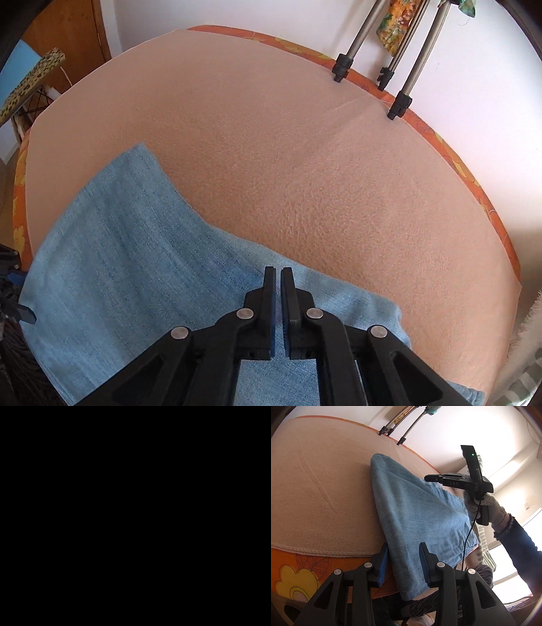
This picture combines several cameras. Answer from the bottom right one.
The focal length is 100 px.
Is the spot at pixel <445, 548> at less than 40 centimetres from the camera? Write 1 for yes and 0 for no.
1
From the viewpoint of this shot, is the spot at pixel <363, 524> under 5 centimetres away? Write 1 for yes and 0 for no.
0
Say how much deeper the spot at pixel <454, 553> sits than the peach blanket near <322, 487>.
11.7 centimetres
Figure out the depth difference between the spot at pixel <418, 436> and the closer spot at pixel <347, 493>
35.4 centimetres
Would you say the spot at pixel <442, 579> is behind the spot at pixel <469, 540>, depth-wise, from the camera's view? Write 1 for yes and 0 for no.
0
